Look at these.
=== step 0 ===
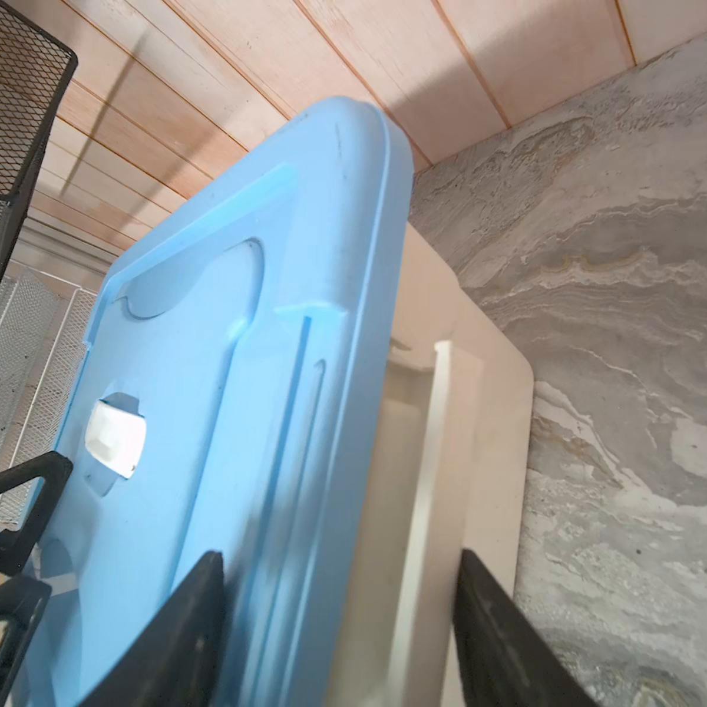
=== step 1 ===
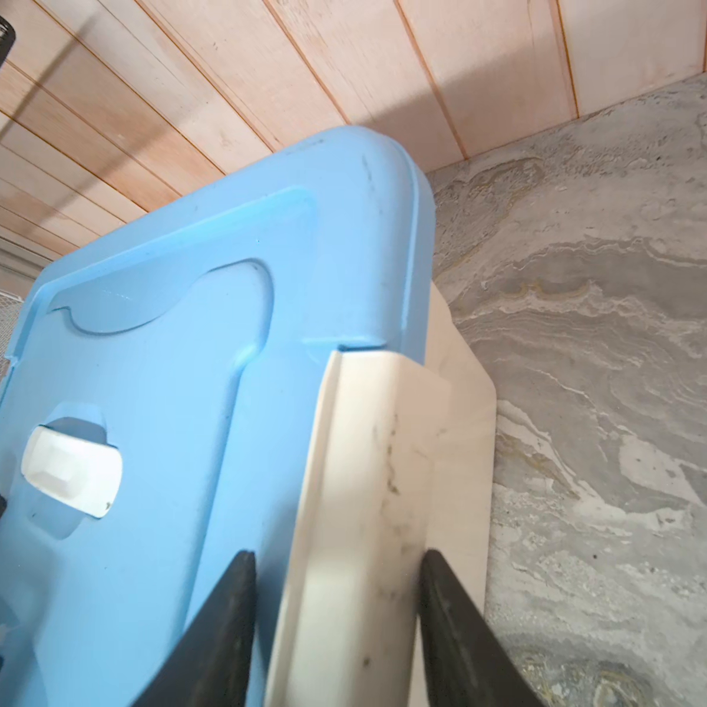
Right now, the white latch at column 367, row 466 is 1.3 inches from the gripper tips.
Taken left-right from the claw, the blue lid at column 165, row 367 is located 2.5 inches to the left.
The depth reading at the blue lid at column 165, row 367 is 6.0 inches.
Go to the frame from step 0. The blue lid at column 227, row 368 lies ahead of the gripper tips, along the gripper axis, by 1.9 inches.
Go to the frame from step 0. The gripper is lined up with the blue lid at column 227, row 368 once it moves 1.3 inches to the left and 1.0 inches up.
